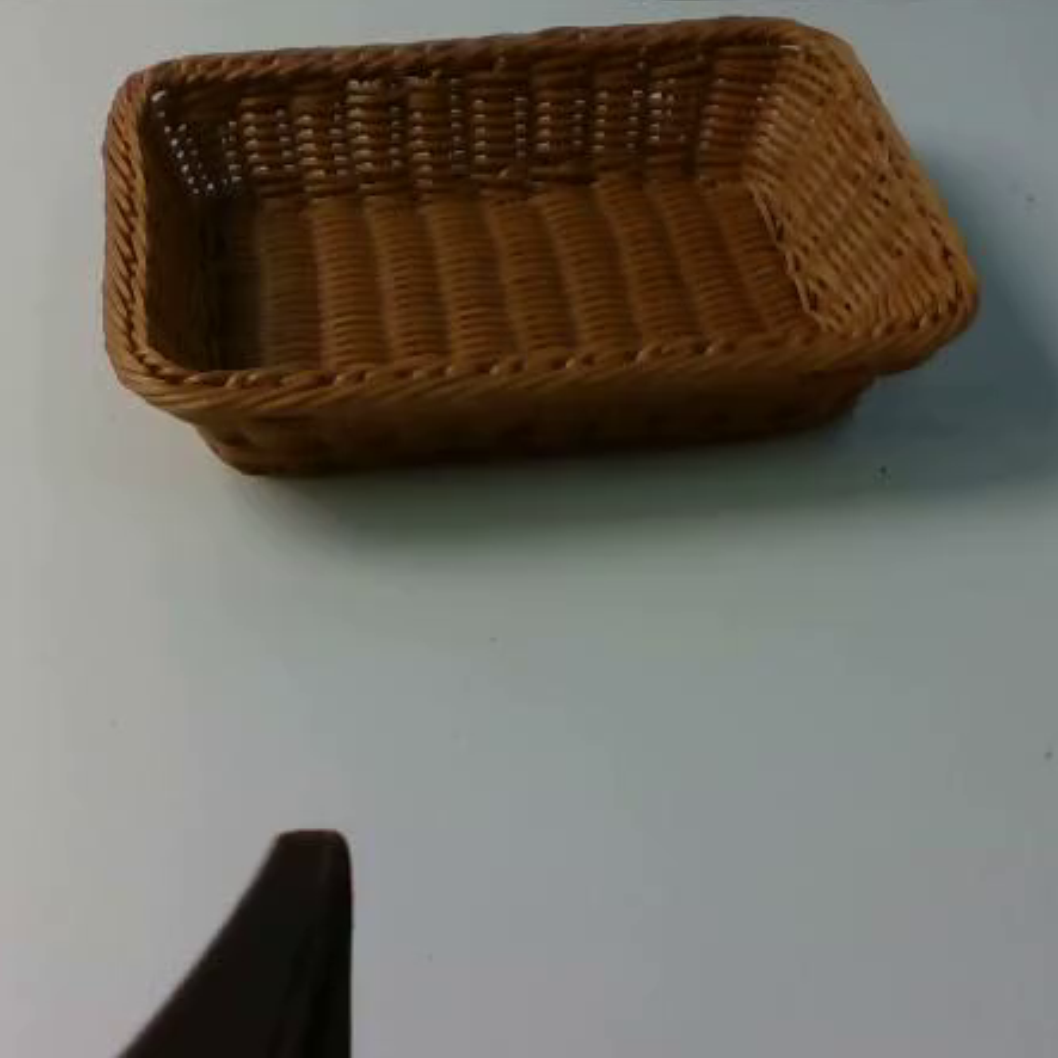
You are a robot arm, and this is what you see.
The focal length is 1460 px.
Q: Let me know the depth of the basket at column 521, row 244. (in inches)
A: 23.8 in.
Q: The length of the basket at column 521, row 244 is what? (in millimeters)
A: 297 mm.
